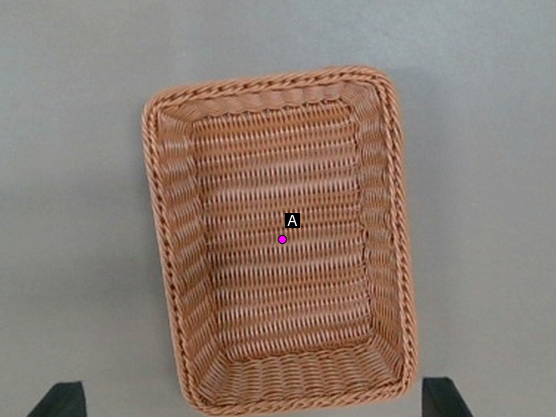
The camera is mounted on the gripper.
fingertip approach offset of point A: 441 mm
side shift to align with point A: right 4 mm
